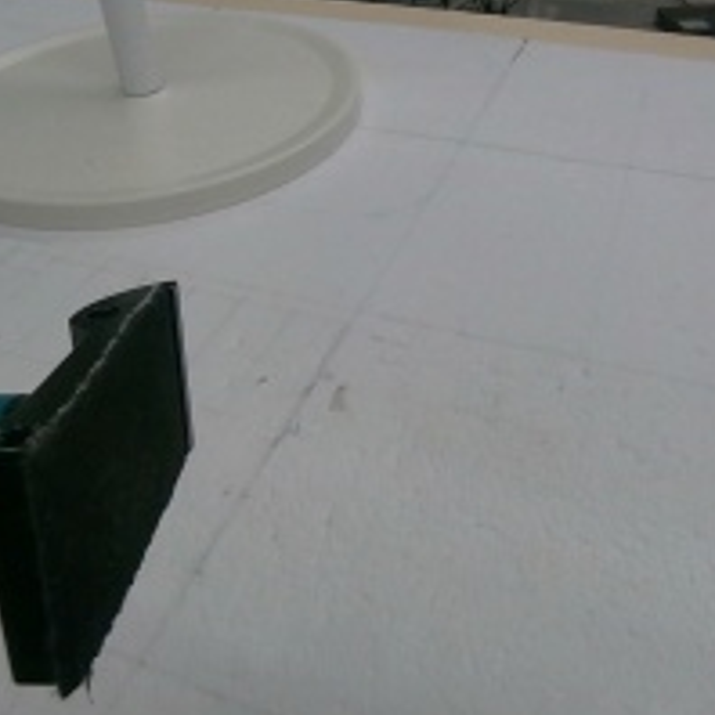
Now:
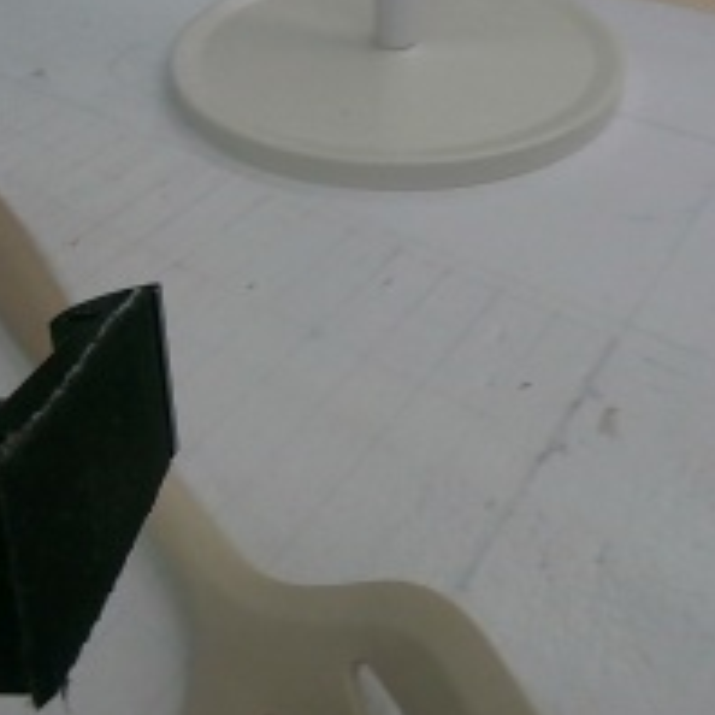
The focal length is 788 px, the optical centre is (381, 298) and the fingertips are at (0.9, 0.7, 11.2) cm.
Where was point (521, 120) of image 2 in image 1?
[260, 144]
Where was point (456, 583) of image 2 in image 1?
[192, 569]
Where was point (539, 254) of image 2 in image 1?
[280, 261]
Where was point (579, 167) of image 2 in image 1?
[320, 179]
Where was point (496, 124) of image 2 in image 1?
[236, 150]
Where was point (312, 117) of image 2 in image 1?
[55, 168]
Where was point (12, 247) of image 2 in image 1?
out of view
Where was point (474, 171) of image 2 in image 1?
[217, 196]
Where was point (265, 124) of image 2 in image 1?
[8, 182]
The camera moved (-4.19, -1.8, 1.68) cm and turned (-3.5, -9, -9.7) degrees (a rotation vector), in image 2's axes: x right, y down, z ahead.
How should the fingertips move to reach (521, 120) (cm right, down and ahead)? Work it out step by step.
In image 1: (260, 144)
Lens distortion: small
With the camera's turn undone = (260, 144) rotated by (3.5, 9, 9.7) degrees = (415, 87)
Parallax in x = 415 - 521 = -106 px
Pixels from centre = 415 - 381 = 34 px
Depth = (focal length * move right - pixels from centre * move ahead) / parallax = (788 * (-4.19) - 34 * 1.68) / (-106) = (-3301.72 - 57.12) / (-106) = -3358.84 / (-106) = 31.7 cm
Right of the camera = (x - centre x) * depth / focal length = (521 - 381) * 31.7 / 788 = 5.6 cm
Down from the camera = (y - centre y) * depth / focal length = (120 - 298) * 31.7 / 788 = -7.2 cm
From the fingertips = (right, down, depth) - fingertips = (5.6, -7.2, 31.7) - (0.9, 0.7, 11.2) = (4.7, -7.9, 20.5) cm
Between the fingers? no
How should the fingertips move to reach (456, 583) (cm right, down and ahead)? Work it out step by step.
In image 1: (192, 569)
Lens distortion: small
With the camera's turn undone = (192, 569) rotated by (3.5, 9, 9.7) degrees = (284, 486)
Parallax in x = 284 - 456 = -172 px
Pixels from centre = 284 - 381 = -97 px
Depth = (focal length * move right - pixels from centre * move ahead) / parallax = (788 * (-4.19) - (-97) * 1.68) / (-172) = (-3301.72 - (-162.96)) / (-172) = -3138.76 / (-172) = 18.2 cm
Right of the camera = (x - centre x) * depth / focal length = (456 - 381) * 18.2 / 788 = 1.7 cm
Down from the camera = (y - centre y) * depth / focal length = (583 - 298) * 18.2 / 788 = 6.6 cm
From the fingertips = (right, down, depth) - fingertips = (1.7, 6.6, 18.2) - (0.9, 0.7, 11.2) = (0.8, 5.9, 7.0) cm
Between the fingers? no
